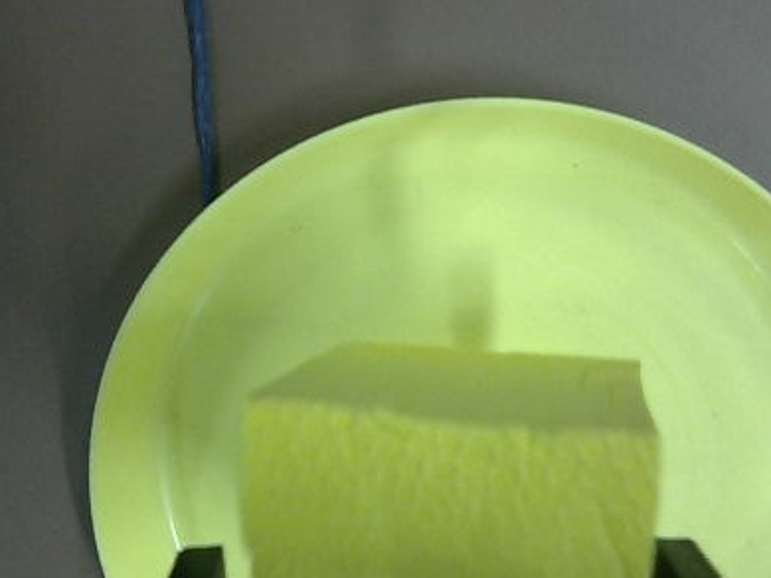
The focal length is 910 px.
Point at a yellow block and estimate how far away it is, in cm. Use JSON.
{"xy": [451, 547], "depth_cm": 14.7}
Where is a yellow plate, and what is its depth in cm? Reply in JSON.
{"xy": [758, 289], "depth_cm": 21.0}
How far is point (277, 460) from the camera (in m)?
0.151
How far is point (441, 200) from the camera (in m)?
0.211
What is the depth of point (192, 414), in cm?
22.5
